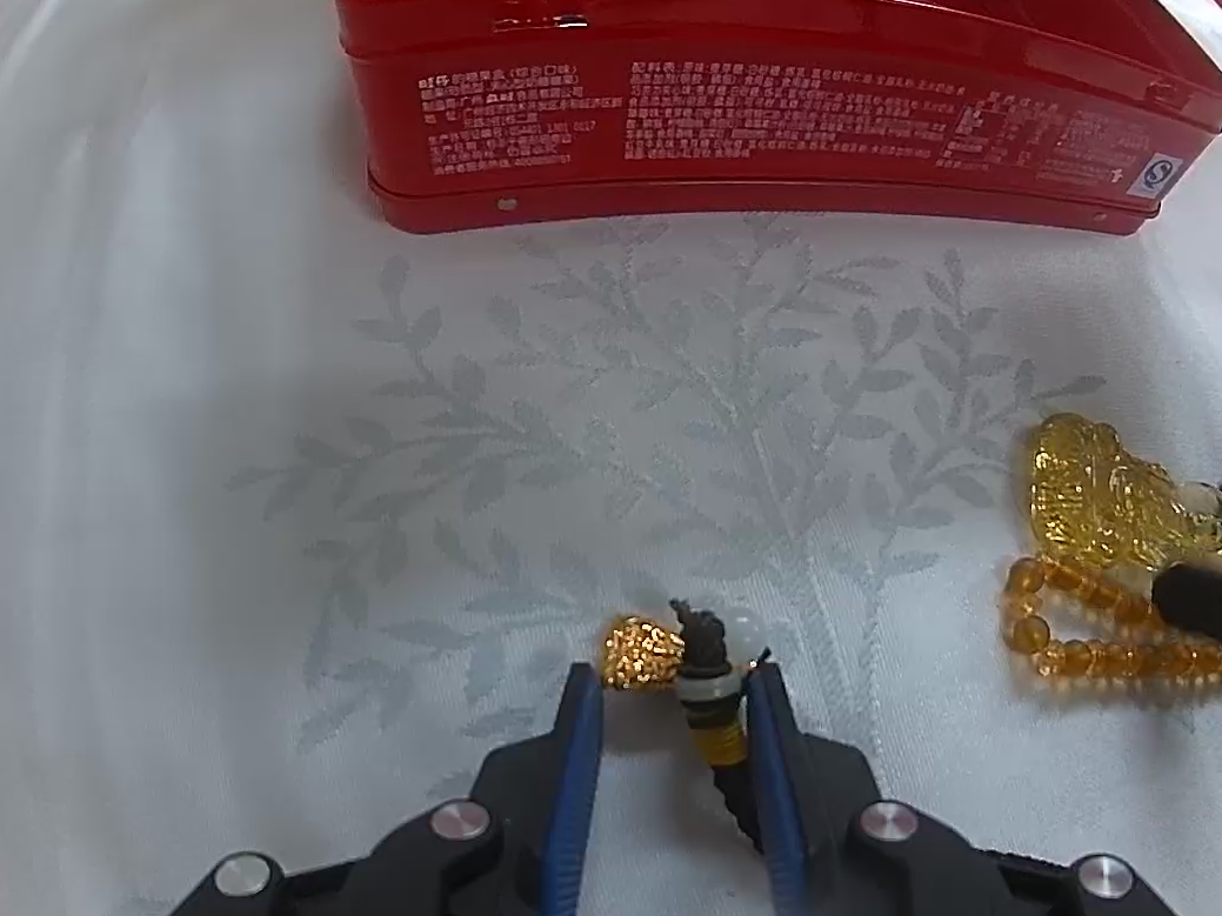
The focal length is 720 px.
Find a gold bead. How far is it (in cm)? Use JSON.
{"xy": [641, 653], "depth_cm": 12.7}
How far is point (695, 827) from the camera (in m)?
0.12
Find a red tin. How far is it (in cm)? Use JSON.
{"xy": [740, 84], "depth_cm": 13.6}
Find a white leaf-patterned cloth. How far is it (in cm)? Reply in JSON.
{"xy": [81, 446], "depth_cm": 13.3}
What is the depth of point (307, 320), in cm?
15.1
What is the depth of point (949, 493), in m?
0.15
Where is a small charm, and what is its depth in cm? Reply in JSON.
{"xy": [712, 682], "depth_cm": 11.5}
